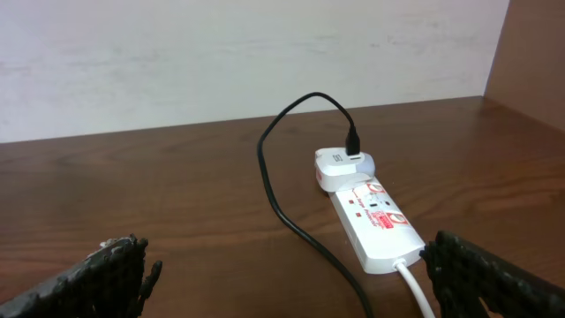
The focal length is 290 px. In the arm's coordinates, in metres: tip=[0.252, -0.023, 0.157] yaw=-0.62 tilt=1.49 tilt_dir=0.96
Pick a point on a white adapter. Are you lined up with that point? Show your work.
White adapter: at (387, 243)
Spot straight below the gripper: below the picture
Error right in the picture ≈ 0.094 m
Error up in the picture ≈ 0.140 m
Picture right, in the arm's axes = (cos(yaw), sin(yaw)) = (cos(-0.62), sin(-0.62)) = (0.814, -0.581)
Picture up, in the arm's axes = (-sin(yaw), cos(yaw)) = (0.581, 0.814)
Move = error right · picture right + error up · picture up = 0.094 · (0.814, -0.581) + 0.140 · (0.581, 0.814) = (0.158, 0.059) m
New position = tip + move = (0.252, -0.023) + (0.158, 0.059) = (0.410, 0.036) m
Distance to move = √(0.158² + 0.059²) = 0.169 m
Lined up (within 0.02 m)? 0.169 ≥ 0.02, so no
